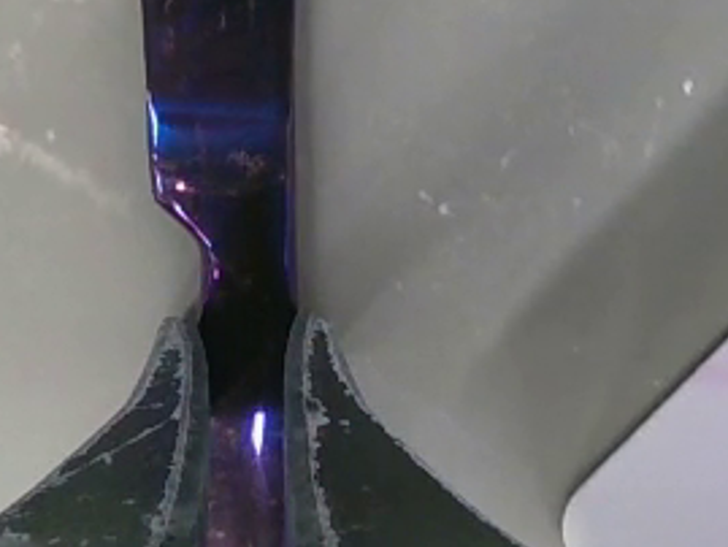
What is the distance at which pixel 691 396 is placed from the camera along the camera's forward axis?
0.516 feet

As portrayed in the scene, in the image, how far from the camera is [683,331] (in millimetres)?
158

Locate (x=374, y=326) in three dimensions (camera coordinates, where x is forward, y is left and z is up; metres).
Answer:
(0.153, -0.001, -0.007)

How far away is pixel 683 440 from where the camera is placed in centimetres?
15.3

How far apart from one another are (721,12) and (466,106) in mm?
35

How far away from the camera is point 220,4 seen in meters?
0.128

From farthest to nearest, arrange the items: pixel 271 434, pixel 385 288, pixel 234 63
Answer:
pixel 385 288 → pixel 234 63 → pixel 271 434

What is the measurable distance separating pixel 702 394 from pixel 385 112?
6.1 cm

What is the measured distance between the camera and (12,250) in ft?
0.468

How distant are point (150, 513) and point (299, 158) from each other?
6.9 cm

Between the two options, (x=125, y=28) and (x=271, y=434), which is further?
(x=125, y=28)

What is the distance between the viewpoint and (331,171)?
143mm

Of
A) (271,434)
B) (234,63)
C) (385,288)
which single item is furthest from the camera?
(385,288)

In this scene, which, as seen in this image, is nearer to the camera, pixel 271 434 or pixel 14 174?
pixel 271 434

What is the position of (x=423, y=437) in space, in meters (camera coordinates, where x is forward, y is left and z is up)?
(0.161, -0.009, -0.024)

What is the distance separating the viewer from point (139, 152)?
0.139 metres

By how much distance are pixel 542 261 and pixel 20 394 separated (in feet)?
0.253

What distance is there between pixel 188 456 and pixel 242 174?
0.050m

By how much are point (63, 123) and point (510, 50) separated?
0.195ft

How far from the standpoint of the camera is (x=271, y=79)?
132 mm

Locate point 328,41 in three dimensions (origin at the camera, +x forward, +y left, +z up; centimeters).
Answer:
(13.6, 0.5, 3.0)

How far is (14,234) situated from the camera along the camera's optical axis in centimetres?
14.2
